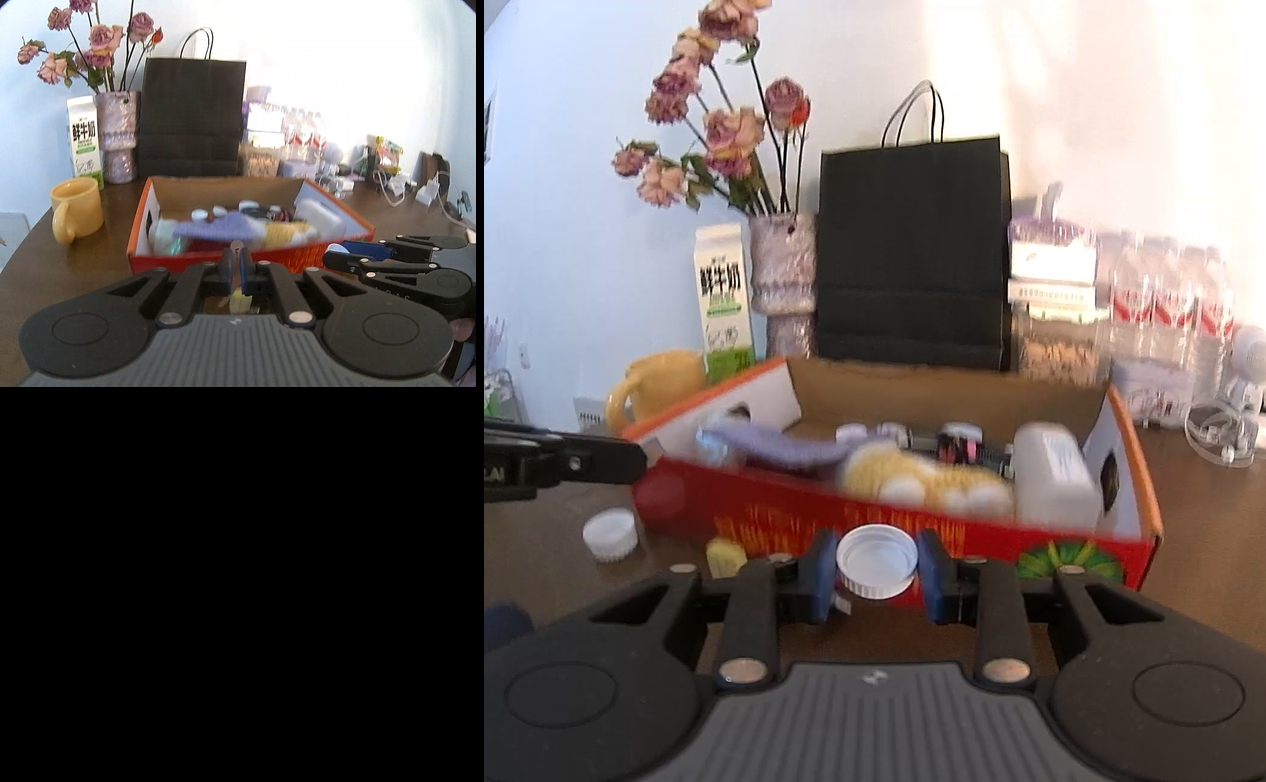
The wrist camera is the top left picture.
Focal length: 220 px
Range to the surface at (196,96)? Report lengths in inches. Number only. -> 19.6
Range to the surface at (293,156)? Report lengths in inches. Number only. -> 27.2
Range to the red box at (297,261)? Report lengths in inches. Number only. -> 10.0
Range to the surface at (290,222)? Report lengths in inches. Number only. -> 12.7
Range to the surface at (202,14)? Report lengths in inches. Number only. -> 19.0
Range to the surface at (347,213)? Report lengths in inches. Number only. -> 13.6
